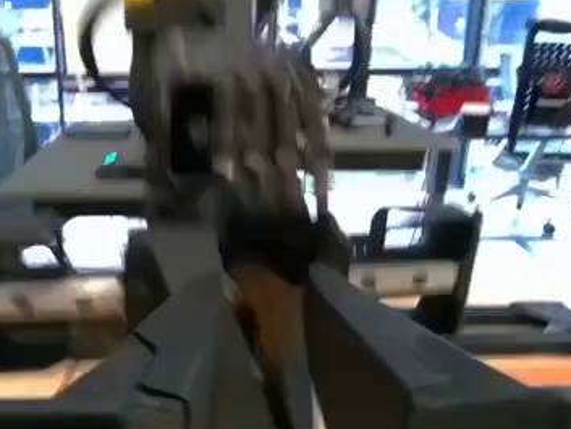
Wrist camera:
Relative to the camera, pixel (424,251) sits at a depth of 210 mm.
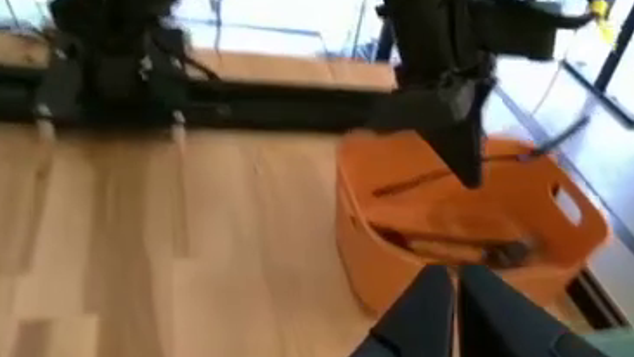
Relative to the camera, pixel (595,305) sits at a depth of 431 mm.
